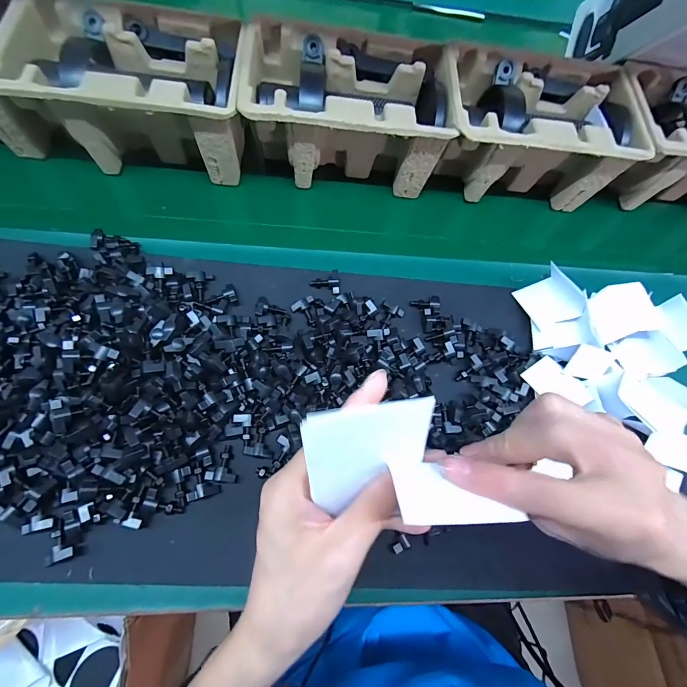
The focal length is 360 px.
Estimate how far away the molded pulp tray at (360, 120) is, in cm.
42.3
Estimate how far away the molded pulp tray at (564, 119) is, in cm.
44.7
